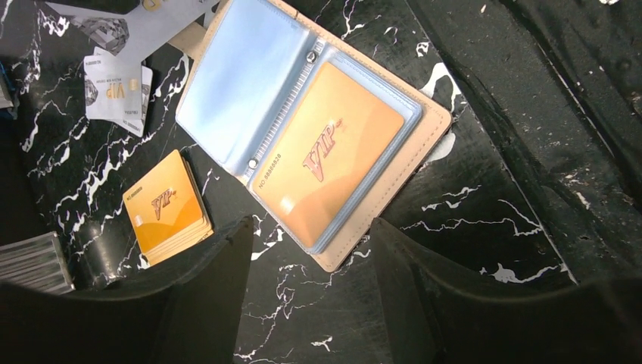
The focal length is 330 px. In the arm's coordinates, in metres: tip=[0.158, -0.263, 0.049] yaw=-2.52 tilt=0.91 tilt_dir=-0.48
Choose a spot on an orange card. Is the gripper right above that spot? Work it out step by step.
Orange card: pixel (341, 129)
Where the gripper would land: (334, 215)
Offset right in the image: about 0.004 m
Offset up in the image: about 0.044 m
Image right, in the arm's axes = (cos(yaw), sin(yaw)) = (cos(-2.52), sin(-2.52)) = (-0.813, -0.582)
Image up, in the arm's axes = (-sin(yaw), cos(yaw)) = (0.582, -0.813)
Move = offset right * image right + offset up * image up = 0.004 * (-0.813, -0.582) + 0.044 * (0.582, -0.813) = (0.022, -0.038) m
New position = tip + move = (0.158, -0.263) + (0.022, -0.038) = (0.180, -0.301) m
Length of the move = sqrt(0.022^2 + (-0.038)^2) = 0.044 m
Lined up (within 0.02 m)? 0.044 >= 0.02, so no
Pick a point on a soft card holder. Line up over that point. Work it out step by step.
Soft card holder: pixel (310, 123)
Where the gripper would land: (334, 215)
Offset right in the image: about -0.015 m
Offset up in the image: about 0.048 m
Image right, in the arm's axes = (cos(yaw), sin(yaw)) = (cos(-2.52), sin(-2.52)) = (-0.813, -0.582)
Image up, in the arm's axes = (-sin(yaw), cos(yaw)) = (0.582, -0.813)
Move = offset right * image right + offset up * image up = -0.015 * (-0.813, -0.582) + 0.048 * (0.582, -0.813) = (0.040, -0.030) m
New position = tip + move = (0.158, -0.263) + (0.040, -0.030) = (0.198, -0.293) m
Length of the move = sqrt(0.040^2 + (-0.030)^2) = 0.050 m
Already lined up (within 0.02 m)? 0.050 >= 0.02, so no
